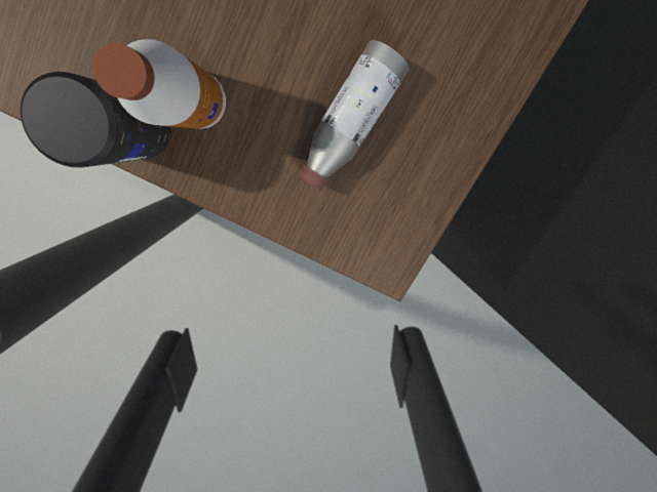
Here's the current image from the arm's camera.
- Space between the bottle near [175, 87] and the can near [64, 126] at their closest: 0.5 centimeters
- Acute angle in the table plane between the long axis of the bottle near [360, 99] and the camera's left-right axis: 57°
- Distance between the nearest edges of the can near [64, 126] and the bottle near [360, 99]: 13.6 centimeters
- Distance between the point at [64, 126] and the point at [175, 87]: 8.8 centimeters
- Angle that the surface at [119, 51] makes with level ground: 0°
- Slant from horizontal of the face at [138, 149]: 90°
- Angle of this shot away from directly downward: 17°
